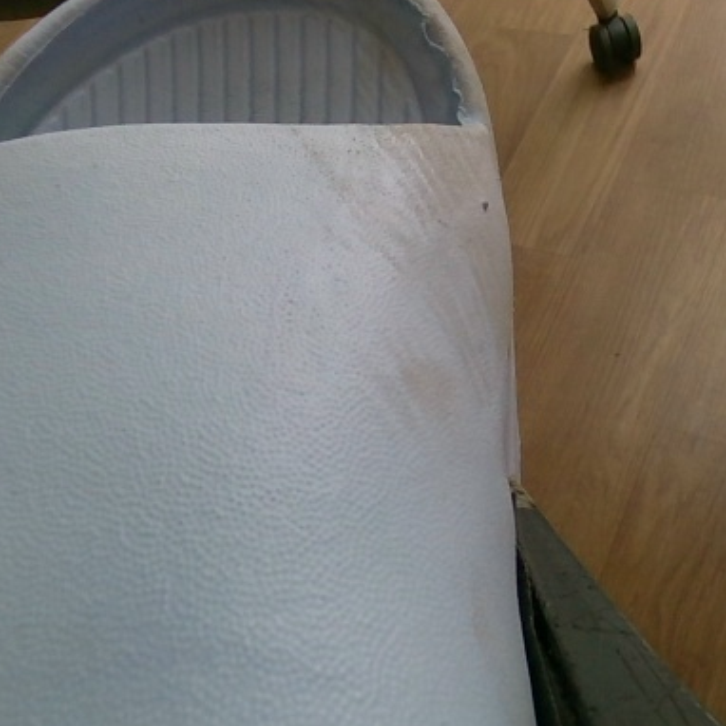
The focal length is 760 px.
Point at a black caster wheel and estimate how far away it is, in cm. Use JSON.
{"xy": [612, 37], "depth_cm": 73.7}
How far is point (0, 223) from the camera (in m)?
0.073
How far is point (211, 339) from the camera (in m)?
0.065
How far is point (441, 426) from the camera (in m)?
0.071
